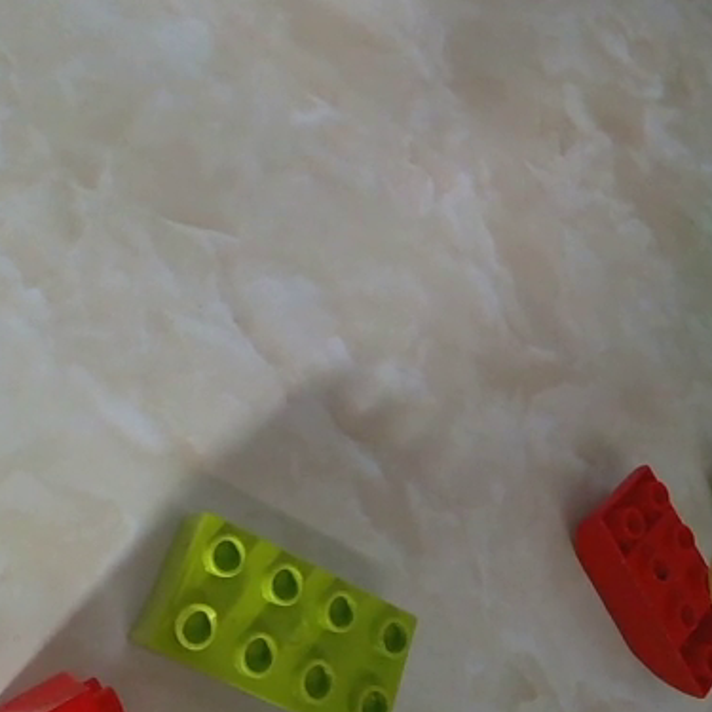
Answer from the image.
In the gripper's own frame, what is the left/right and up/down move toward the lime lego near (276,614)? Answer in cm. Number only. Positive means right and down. [-1.5, 7.9]
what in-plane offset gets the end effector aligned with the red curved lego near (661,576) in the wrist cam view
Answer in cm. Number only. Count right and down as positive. [10.2, 11.9]
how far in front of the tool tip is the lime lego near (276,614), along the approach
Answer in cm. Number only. 5.3
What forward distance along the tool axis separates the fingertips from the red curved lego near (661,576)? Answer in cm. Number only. 10.0
